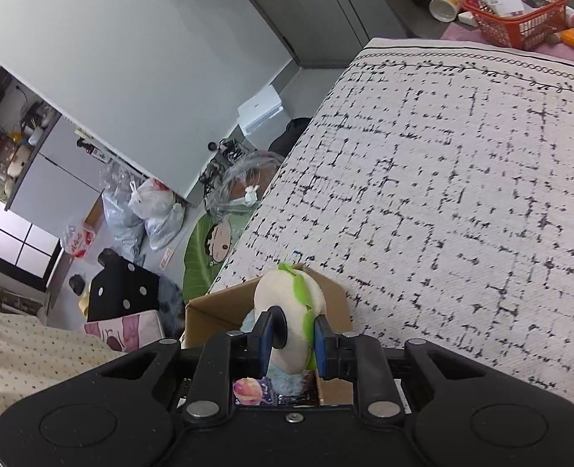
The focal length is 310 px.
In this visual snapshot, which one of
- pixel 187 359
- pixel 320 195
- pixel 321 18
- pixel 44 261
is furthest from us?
pixel 44 261

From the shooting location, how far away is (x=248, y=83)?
4.476ft

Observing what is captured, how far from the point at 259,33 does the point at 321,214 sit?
131.7 cm

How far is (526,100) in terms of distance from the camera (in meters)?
0.283

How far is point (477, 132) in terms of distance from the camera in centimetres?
31.2

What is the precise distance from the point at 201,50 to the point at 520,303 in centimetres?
139.6

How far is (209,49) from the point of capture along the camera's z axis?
1162 millimetres

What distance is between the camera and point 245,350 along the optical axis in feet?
0.310

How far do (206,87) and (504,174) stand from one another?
4.170ft

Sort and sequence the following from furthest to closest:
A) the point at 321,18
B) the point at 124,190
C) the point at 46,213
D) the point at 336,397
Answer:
the point at 46,213 → the point at 124,190 → the point at 321,18 → the point at 336,397

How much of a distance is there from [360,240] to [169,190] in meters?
1.177

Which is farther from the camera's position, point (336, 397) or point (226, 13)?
point (226, 13)

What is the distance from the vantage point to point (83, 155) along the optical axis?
75.02 inches

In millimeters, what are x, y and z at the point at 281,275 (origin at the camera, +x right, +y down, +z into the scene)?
(-3, 20, 148)

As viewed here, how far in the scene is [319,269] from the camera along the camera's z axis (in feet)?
1.199

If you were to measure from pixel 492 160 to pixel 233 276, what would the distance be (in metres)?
0.370

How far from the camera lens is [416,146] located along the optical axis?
0.356m

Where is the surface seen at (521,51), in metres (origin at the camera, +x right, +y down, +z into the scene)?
(0.367, -0.293, 0.316)

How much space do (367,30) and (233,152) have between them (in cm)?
76.5

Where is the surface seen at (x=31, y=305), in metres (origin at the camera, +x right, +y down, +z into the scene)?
(-2.463, 0.654, 2.144)

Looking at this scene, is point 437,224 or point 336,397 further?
point 437,224

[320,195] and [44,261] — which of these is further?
[44,261]

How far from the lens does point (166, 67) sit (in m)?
1.078
